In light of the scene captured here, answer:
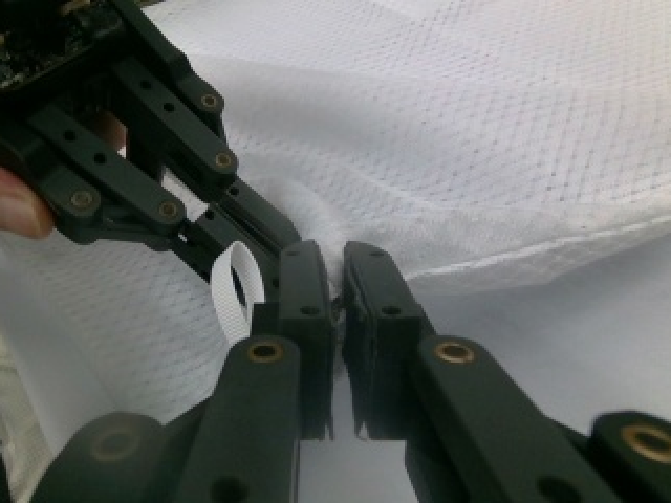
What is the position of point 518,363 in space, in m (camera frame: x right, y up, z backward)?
(0.068, -0.042, -0.178)

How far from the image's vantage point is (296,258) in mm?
99

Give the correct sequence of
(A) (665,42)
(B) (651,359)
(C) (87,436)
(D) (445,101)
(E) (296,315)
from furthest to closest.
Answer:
(A) (665,42) → (D) (445,101) → (B) (651,359) → (E) (296,315) → (C) (87,436)

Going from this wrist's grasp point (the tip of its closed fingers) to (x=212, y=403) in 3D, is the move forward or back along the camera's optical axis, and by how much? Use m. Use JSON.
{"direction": "back", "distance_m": 0.055}

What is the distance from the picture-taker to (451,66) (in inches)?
10.70

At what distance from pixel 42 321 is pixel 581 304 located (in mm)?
232

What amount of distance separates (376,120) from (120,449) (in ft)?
0.598

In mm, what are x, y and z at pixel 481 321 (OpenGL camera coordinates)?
(58, -28, -188)

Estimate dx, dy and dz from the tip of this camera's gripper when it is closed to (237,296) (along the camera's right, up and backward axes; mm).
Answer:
(-26, -5, -18)

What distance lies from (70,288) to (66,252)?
21 millimetres

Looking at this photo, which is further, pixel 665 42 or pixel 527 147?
pixel 665 42

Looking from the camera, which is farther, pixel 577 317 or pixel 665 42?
pixel 665 42

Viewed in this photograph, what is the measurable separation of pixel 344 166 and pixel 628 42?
0.180m

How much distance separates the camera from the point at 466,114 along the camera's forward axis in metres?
0.197

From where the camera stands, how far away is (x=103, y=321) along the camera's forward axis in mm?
185

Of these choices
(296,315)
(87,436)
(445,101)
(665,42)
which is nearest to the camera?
(87,436)

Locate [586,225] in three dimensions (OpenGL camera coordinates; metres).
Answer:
(0.092, 0.010, -0.178)

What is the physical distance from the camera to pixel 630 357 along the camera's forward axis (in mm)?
176

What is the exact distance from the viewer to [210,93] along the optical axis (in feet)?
0.507

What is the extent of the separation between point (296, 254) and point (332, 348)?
2.9 centimetres

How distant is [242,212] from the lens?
5.84 inches

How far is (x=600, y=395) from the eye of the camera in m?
0.170

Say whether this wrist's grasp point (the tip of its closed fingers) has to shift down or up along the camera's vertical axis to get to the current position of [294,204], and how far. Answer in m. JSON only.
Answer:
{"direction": "up", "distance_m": 0.025}

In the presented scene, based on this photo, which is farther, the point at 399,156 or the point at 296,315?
the point at 399,156

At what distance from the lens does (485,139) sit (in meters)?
0.191

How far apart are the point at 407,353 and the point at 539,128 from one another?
0.149m

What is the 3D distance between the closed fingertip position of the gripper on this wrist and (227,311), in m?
0.030
